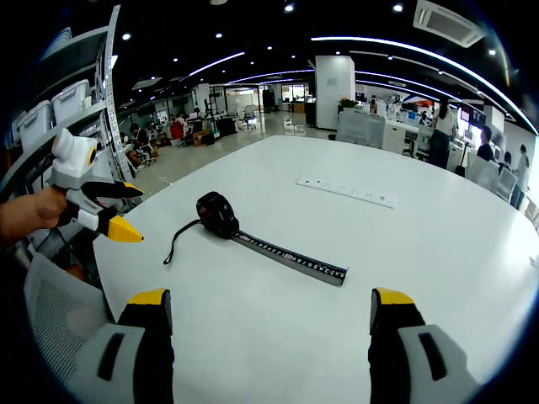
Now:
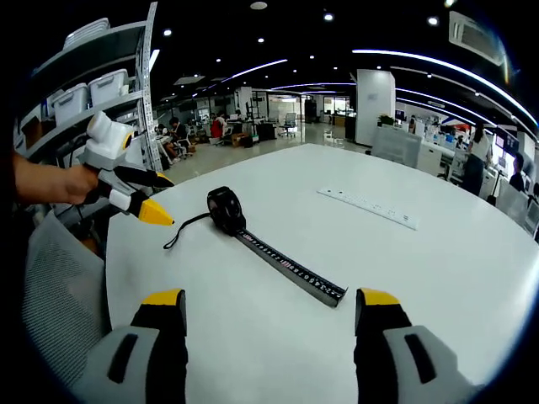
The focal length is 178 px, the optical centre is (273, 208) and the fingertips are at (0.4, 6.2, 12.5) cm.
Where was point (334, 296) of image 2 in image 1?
[339, 277]
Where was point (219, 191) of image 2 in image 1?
[209, 197]
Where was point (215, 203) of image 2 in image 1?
[205, 209]
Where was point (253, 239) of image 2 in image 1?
[250, 239]
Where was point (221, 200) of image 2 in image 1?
[213, 206]
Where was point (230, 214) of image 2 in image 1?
[224, 218]
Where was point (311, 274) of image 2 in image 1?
[314, 262]
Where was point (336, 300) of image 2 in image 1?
[341, 280]
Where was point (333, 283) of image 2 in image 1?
[335, 265]
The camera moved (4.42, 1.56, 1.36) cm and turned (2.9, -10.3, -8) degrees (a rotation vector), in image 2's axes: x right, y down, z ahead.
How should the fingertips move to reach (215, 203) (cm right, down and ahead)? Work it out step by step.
Same point in image 1: (205, 209)
Lens distortion: small
Corrected for the turn = (205, 209) rotated by (-2.9, 10.3, 8) degrees = (239, 211)
Parallax in x = 239 - 215 = 24 px
Pixels from centre = 239 - 273 = -34 px
Depth = (focal length * move right - pixels from centre * move ahead) / parallax = (178 * 4.42 - (-34) * 1.36) / 24 = (786.76 - (-46.24)) / 24 = 833 / 24 = 34.7 cm
Right of the camera ~ -11.7 cm
Down from the camera ~ -1.1 cm
Offset = (right, down, depth) - fingertips = (-11.7, -1.1, 34.7) - (0.4, 6.2, 12.5) = (-12.1, -7.3, 22.2) cm
Between the fingers? no
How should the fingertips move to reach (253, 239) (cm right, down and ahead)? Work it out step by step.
Same point in image 1: (250, 239)
Lens distortion: small
Corrected for the turn = (250, 239) rotated by (-2.9, 10.3, 8) degrees = (277, 247)
Parallax in x = 277 - 253 = 24 px
Pixels from centre = 277 - 273 = 4 px
Depth = (focal length * move right - pixels from centre * move ahead) / parallax = (178 * 4.42 - 4 * 1.36) / 24 = (786.76 - 5.44) / 24 = 781.32 / 24 = 32.6 cm
Right of the camera = (x - centre x) * depth / focal length = (253 - 273) * 32.6 / 178 = -3.7 cm
Down from the camera = (y - centre y) * depth / focal length = (239 - 208) * 32.6 / 178 = 5.7 cm
Offset = (right, down, depth) - fingertips = (-3.7, 5.7, 32.6) - (0.4, 6.2, 12.5) = (-4.1, -0.5, 20.1) cm
Between the fingers? no
